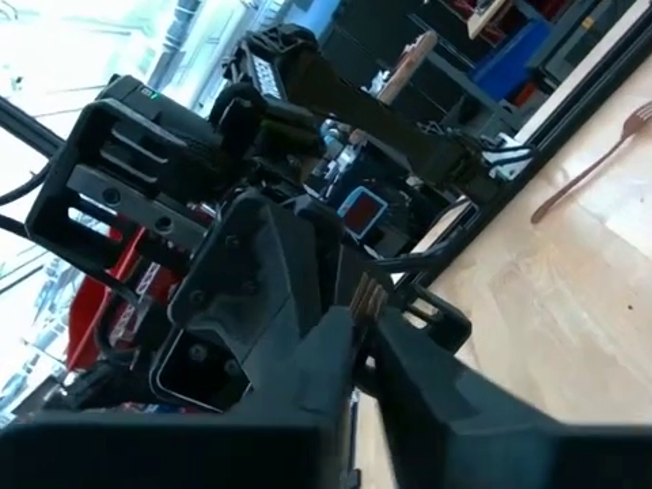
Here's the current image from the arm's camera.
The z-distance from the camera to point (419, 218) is 2897mm.
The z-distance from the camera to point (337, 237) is 165mm.
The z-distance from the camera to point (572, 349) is 382mm.
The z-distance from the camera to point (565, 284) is 441mm.
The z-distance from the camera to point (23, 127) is 699mm.
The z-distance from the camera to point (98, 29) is 3277mm.
